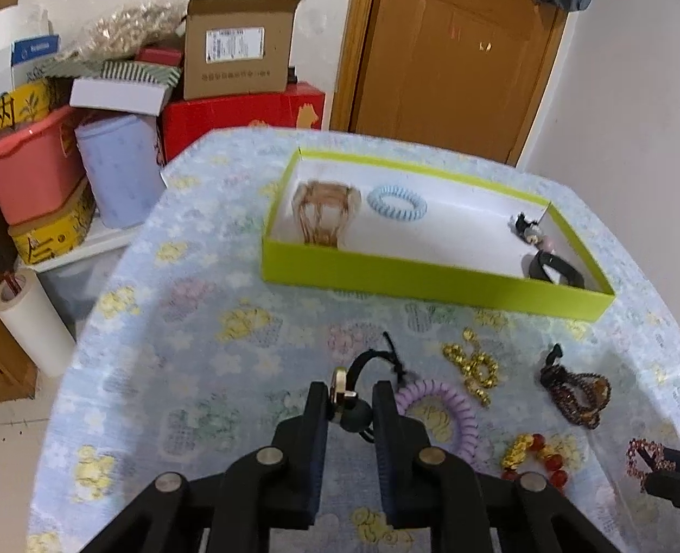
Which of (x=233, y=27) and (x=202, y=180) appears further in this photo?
(x=233, y=27)

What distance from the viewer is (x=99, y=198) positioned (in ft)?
1.97

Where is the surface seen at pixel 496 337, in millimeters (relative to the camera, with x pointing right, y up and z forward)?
(104, -39, 201)

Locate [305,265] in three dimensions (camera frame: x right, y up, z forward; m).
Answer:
(-0.021, 0.007, 0.198)

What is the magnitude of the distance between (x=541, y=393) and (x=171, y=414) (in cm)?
21.0

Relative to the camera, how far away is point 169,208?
0.26m

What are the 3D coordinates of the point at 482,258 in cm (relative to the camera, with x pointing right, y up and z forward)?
(11.8, 1.6, 26.1)

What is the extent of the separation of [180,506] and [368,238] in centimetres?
22.3

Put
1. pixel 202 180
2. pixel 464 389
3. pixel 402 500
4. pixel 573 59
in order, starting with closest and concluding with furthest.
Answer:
pixel 402 500 → pixel 464 389 → pixel 202 180 → pixel 573 59

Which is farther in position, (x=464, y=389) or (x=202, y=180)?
(x=202, y=180)

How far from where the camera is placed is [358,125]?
3.209 feet

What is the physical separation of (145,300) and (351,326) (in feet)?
0.43

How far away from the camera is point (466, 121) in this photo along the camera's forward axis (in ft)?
3.61

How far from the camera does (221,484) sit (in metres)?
0.07

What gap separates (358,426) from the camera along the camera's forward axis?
0.11 metres

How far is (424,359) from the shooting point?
0.18 m

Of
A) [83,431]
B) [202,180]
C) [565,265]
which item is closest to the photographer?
[83,431]

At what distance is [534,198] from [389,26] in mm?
784

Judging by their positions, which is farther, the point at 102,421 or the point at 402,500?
the point at 102,421

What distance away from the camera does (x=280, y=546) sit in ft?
0.33

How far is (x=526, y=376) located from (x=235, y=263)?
0.20m

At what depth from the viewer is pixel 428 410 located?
15.7 centimetres

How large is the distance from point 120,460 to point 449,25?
1205 mm
